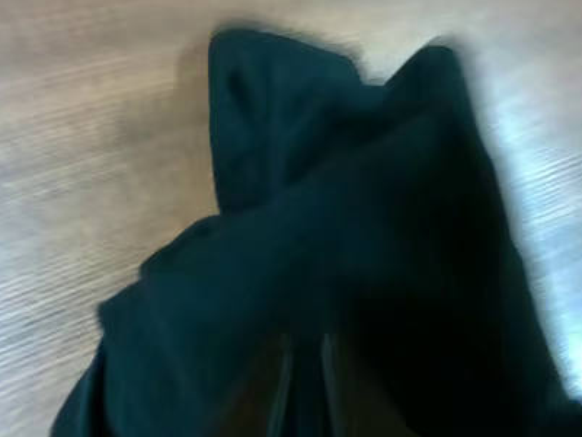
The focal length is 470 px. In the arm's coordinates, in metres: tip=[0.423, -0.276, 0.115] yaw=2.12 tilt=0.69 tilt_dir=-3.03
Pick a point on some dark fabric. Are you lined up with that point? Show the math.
Dark fabric: pixel (352, 246)
Where the gripper would land if lowered straight down: (225, 295)
Error right in the image ~ 0.057 m
Error up in the image ~ 0.020 m
Image right, in the arm's axes = (cos(yaw), sin(yaw)) = (cos(2.12), sin(2.12)) = (-0.522, 0.853)
Image up, in the arm's axes = (-sin(yaw), cos(yaw)) = (-0.853, -0.522)
Move = error right * image right + error up * image up = 0.057 * (-0.522, 0.853) + 0.020 * (-0.853, -0.522) = (-0.047, 0.038) m
New position = tip + move = (0.423, -0.276) + (-0.047, 0.038) = (0.376, -0.238) m
Length of the move = sqrt((-0.047)**2 + 0.038**2) = 0.060 m
Lined up (within 0.02 m)? 0.060 >= 0.02, so no
